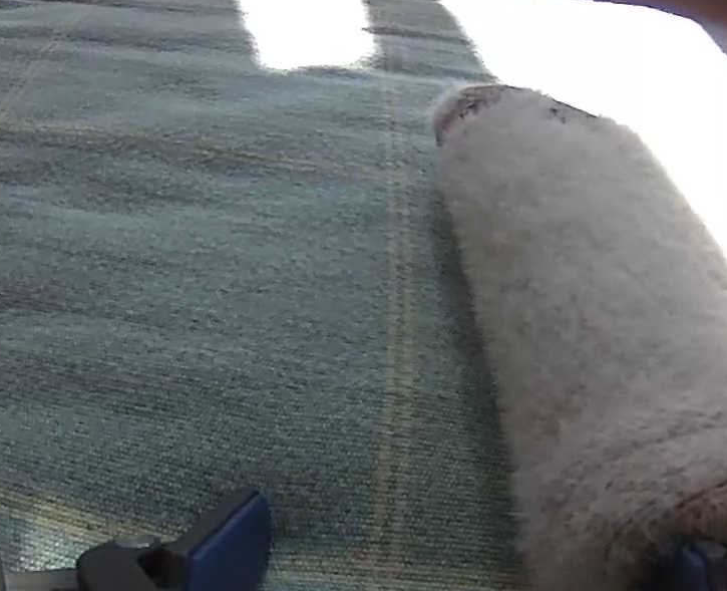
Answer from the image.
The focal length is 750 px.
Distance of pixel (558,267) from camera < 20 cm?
Yes

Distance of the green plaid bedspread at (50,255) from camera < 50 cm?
Yes

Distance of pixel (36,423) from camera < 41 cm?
Yes

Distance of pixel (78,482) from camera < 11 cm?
No

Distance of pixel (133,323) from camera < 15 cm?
No

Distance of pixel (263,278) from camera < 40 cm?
Yes

